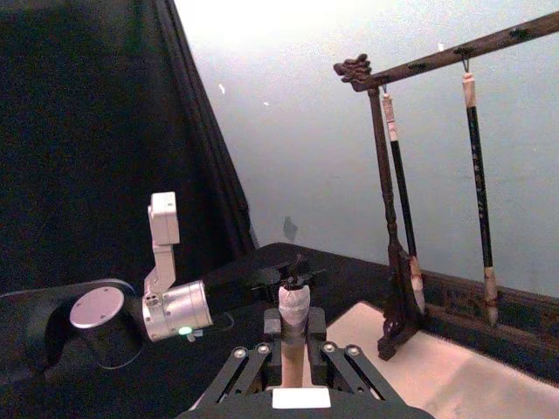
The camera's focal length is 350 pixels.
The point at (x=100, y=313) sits 0.374 metres from the camera.
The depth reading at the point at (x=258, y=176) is 0.958 metres.
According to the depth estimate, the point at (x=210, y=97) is 1.006 metres from the camera.
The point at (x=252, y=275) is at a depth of 0.445 metres.
